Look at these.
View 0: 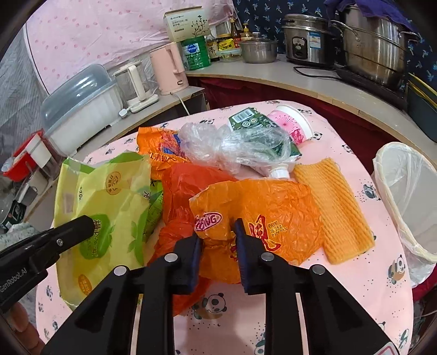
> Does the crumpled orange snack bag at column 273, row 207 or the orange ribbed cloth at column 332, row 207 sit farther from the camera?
orange ribbed cloth
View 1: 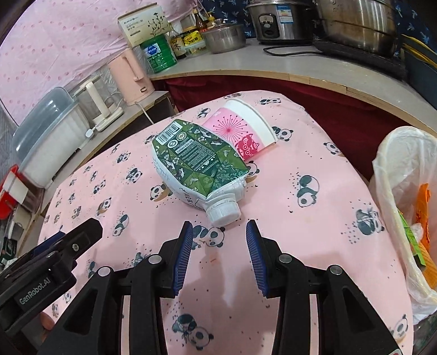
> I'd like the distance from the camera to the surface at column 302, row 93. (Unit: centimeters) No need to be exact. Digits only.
30
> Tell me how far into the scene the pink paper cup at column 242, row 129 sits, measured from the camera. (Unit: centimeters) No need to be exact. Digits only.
18
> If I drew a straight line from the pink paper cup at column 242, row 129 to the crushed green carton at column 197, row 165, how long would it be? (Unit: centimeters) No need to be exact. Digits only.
6
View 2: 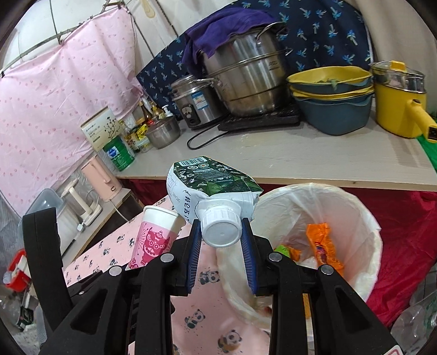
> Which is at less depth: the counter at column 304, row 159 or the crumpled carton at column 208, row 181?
crumpled carton
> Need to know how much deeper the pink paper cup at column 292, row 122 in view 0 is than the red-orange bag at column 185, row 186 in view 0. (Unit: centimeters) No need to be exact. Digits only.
7
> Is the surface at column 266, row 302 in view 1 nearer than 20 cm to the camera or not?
Yes
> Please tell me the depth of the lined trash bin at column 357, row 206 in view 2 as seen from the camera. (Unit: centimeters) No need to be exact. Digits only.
20
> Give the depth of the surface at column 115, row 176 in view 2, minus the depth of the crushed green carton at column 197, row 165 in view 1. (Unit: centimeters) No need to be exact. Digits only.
74
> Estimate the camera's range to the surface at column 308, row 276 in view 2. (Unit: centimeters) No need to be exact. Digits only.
6
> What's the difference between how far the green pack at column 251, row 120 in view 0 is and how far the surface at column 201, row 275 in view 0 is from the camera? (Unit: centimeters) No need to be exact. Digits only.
13
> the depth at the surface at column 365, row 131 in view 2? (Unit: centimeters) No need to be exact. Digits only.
30
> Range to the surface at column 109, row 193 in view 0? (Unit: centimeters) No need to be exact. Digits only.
12
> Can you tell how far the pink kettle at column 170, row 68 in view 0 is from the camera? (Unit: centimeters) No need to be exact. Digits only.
60
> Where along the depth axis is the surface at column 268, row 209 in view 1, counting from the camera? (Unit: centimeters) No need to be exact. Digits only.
15
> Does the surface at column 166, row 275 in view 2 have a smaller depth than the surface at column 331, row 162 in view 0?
Yes
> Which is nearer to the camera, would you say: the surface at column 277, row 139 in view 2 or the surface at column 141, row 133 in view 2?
surface at column 277, row 139 in view 2
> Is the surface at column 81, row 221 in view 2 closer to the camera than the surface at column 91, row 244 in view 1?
No
